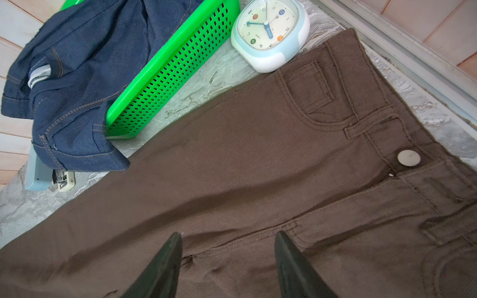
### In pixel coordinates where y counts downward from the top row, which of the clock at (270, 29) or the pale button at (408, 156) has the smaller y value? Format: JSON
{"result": "the clock"}

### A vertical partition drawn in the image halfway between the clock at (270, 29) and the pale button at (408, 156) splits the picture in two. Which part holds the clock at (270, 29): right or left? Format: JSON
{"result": "left"}

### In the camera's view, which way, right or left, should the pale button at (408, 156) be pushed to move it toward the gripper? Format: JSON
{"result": "left"}

